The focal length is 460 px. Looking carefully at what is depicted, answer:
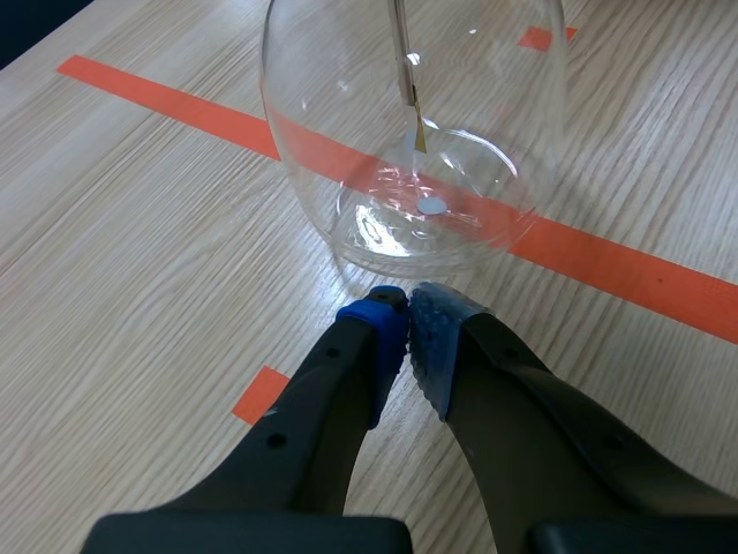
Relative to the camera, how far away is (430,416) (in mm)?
141

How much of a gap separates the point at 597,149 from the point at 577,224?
0.126ft

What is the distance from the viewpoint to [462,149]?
0.20 metres

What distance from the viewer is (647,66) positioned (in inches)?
7.68

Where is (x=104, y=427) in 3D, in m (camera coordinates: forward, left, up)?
(0.167, 0.100, -0.052)

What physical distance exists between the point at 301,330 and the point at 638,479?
0.409 ft

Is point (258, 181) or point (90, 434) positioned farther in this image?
point (258, 181)

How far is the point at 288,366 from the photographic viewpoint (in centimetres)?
16.2

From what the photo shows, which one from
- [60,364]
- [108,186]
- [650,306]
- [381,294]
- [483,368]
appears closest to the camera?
[483,368]

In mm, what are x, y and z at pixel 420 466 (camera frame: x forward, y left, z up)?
(134, -14, -54)

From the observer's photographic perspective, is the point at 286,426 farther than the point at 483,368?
No

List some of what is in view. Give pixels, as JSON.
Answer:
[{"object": "glass flask", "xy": [415, 128]}]

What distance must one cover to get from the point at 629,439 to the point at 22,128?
0.38 m

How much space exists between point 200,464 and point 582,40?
0.803 feet

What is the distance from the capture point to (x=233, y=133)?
24.0cm

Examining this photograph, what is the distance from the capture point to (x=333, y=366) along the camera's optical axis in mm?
87

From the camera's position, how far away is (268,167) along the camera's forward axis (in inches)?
8.64

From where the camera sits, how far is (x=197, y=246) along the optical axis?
0.667 feet
